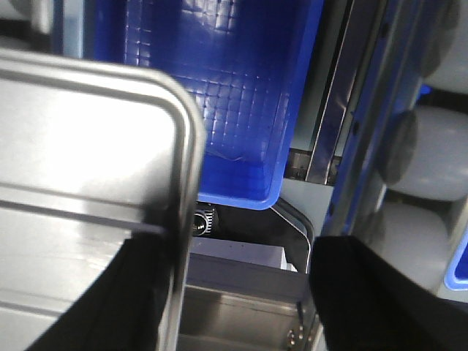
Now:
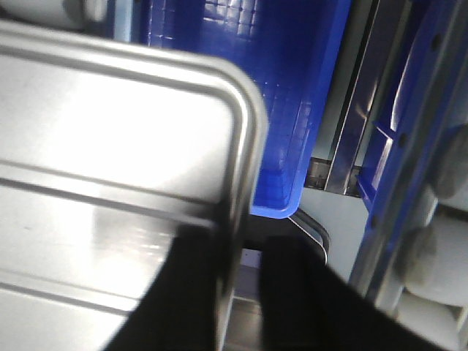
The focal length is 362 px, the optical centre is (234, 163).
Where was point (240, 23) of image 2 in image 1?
[218, 14]
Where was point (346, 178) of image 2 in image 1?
[327, 169]
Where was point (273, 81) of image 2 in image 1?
[252, 73]
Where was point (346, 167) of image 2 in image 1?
[326, 158]
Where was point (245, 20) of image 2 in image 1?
[223, 12]
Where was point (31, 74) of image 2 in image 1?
out of view
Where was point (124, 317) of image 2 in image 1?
hidden
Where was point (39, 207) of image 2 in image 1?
out of view
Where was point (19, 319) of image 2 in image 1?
out of view
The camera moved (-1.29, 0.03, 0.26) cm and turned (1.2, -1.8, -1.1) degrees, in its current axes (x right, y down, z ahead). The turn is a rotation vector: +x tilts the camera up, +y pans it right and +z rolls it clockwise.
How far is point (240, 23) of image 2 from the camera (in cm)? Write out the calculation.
In image 1: (218, 14)
Lens distortion: small
Corrected for the turn = (218, 14) rotated by (-1.2, 1.8, 1.1) degrees = (232, 23)
Parallax in x = 232 - 240 = -8 px, too small to triangulate
Estimated depth: about 61.2 cm
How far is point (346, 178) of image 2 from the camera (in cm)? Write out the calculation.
In image 1: (327, 169)
Lens distortion: small
Corrected for the turn = (327, 169) rotated by (-1.2, 1.8, 1.1) degrees = (339, 179)
Parallax in x = 339 - 346 = -7 px, too small to triangulate
Estimated depth: about 68.3 cm
